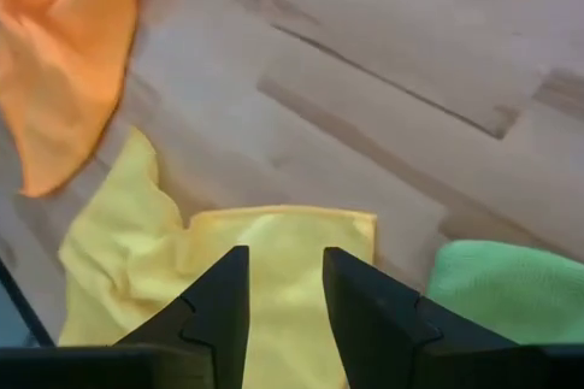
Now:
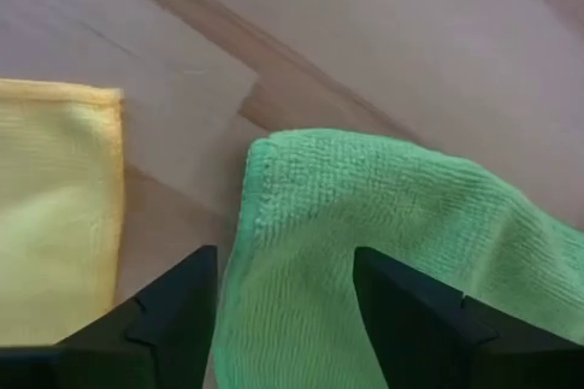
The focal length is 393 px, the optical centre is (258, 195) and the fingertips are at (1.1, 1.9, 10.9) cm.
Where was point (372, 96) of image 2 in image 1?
[526, 223]
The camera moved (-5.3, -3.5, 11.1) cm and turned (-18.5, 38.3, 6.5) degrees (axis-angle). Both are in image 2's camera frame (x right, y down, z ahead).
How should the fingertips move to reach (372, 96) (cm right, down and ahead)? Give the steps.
In image 1: (526, 223)
Lens distortion: small
With the camera's turn undone = (526, 223) rotated by (18.5, -38.3, -6.5) degrees = (227, 83)
Disparity in x = 227 - 372 = -145 px
Pixels from centre = 227 - 258 = -31 px
Depth = (focal length * move right - pixels from centre * move ahead) / disparity = (393 * (-5.3) - (-31) * 11.1) / (-145) = (-2082.9 - (-344.1)) / (-145) = -1738.8 / (-145) = 12.0 cm
Right of the camera = (x - centre x) * depth / focal length = (372 - 258) * 12.0 / 393 = 3.5 cm
Down from the camera = (y - centre y) * depth / focal length = (96 - 195) * 12.0 / 393 = -3.0 cm
Offset = (right, down, depth) - fingertips = (3.5, -3.0, 12.0) - (1.1, 1.9, 10.9) = (2.4, -4.9, 1.1) cm
Between the fingers? no
